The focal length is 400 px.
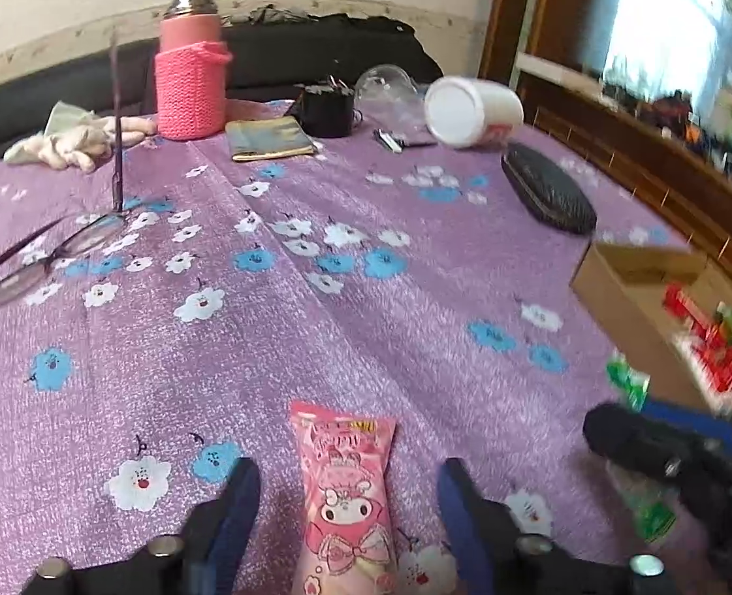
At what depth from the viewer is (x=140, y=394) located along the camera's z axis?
0.492 ft

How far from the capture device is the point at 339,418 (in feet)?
0.51

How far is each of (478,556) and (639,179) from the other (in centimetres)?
112.2

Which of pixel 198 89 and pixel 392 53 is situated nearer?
pixel 198 89

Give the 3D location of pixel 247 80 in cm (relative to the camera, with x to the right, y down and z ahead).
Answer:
(-37.9, -74.0, 116.3)

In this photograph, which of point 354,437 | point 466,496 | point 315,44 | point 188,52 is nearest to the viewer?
point 466,496

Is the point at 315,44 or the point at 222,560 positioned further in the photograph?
the point at 315,44

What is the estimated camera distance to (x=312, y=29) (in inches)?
46.88

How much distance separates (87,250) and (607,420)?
30.2 centimetres

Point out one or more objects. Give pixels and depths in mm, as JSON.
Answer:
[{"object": "green candy", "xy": [629, 379], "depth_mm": 122}, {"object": "pink snack packet", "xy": [345, 529], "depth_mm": 116}, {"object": "purple flowered tablecloth", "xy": [286, 327], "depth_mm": 189}]

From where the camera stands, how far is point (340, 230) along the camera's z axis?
251 millimetres

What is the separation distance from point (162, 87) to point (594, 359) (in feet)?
1.53

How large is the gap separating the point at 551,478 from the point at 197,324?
178 mm

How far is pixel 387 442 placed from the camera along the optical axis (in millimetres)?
149

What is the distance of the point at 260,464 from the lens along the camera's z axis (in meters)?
0.14

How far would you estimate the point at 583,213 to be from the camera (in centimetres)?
30.8

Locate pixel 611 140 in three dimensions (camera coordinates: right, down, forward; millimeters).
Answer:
(685, -469, 920)

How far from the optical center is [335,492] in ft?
0.42
